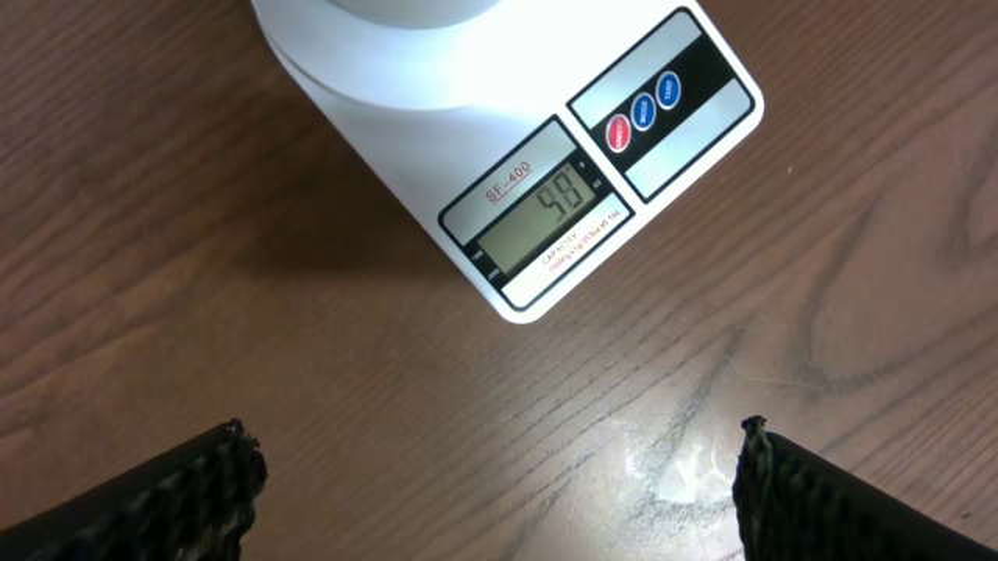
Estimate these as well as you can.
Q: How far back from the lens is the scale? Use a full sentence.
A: The scale sits 0.213 m from the camera.
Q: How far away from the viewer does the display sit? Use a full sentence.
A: Seen from the camera, the display lies at a depth of 0.217 m.
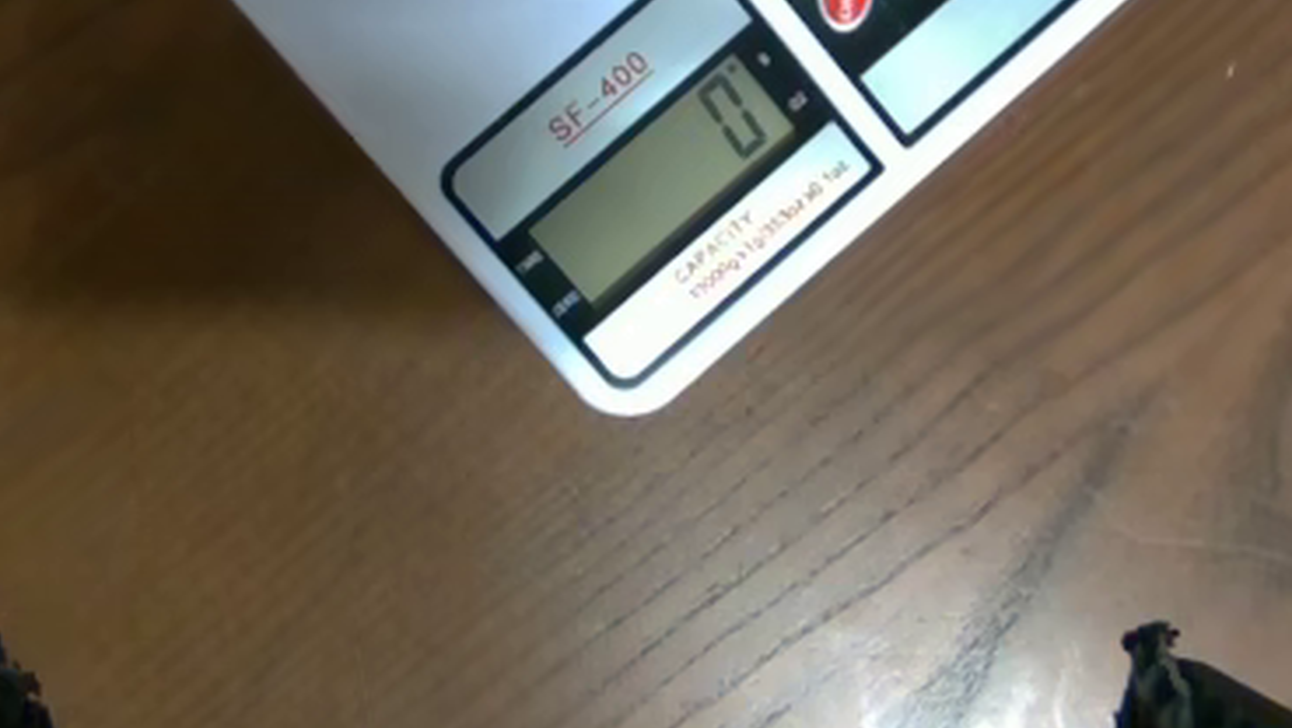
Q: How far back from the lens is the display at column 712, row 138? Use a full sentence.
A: The display at column 712, row 138 sits 0.217 m from the camera.
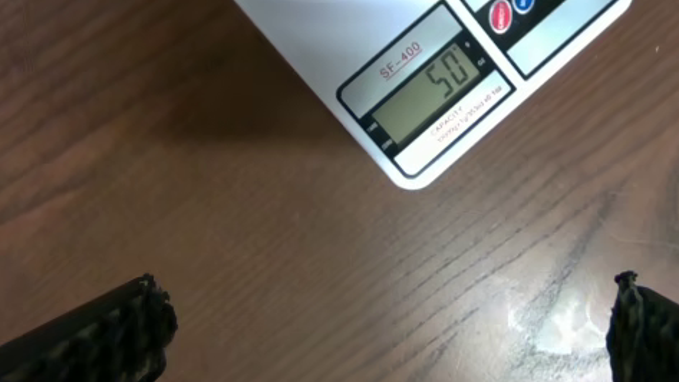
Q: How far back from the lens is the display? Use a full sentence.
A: The display sits 0.219 m from the camera.
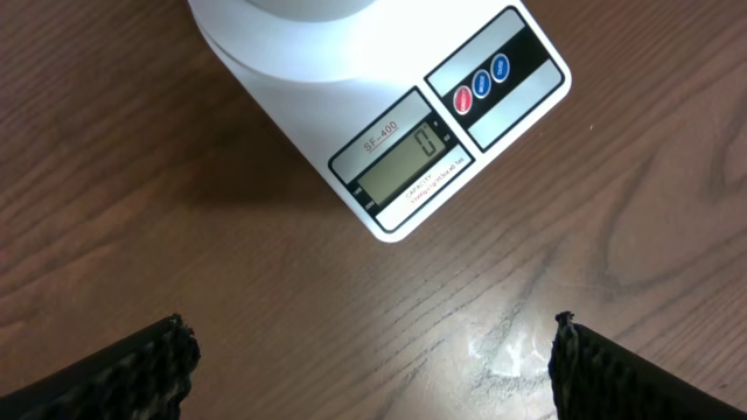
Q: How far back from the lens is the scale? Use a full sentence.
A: The scale sits 0.213 m from the camera.
